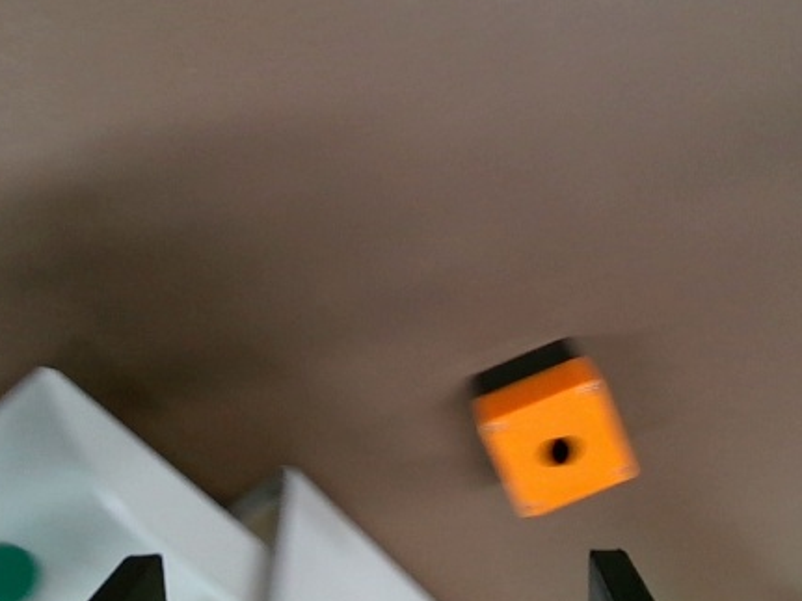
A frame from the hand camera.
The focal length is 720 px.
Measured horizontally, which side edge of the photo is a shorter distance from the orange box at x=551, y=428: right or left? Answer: right
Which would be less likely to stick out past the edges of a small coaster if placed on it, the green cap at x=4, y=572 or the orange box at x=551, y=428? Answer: the green cap
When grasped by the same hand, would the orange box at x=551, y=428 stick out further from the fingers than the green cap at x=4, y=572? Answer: yes
